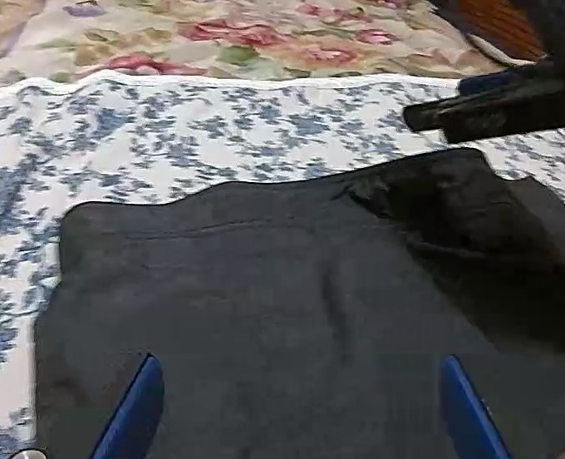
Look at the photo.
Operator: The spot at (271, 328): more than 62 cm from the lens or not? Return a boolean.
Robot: False
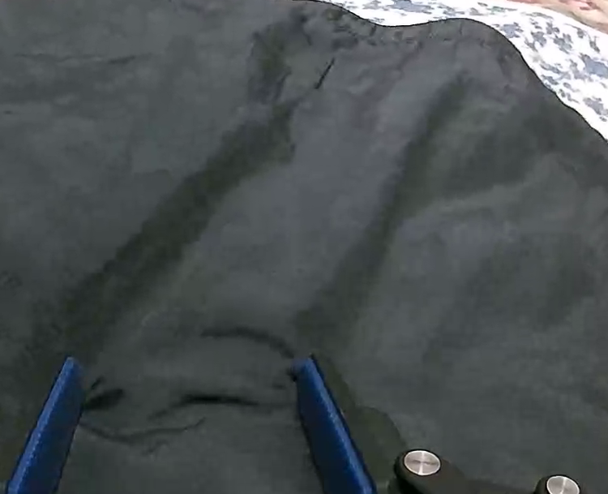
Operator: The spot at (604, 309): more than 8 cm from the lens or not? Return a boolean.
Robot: True
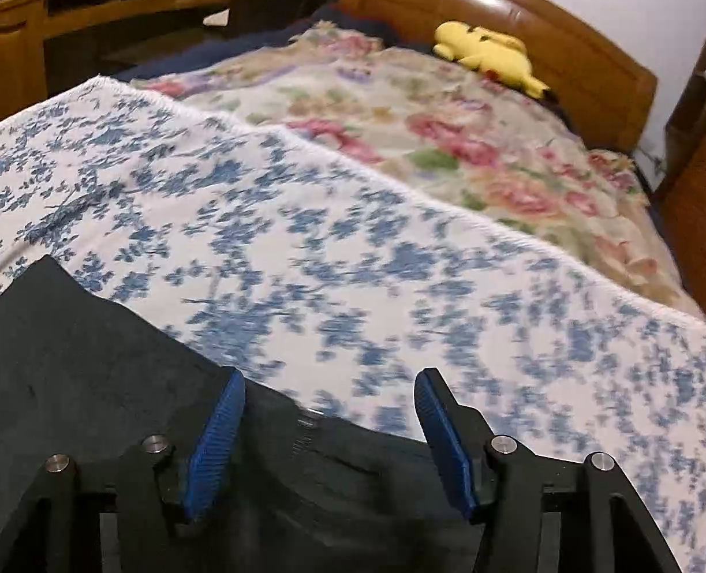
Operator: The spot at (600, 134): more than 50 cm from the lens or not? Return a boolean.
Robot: True
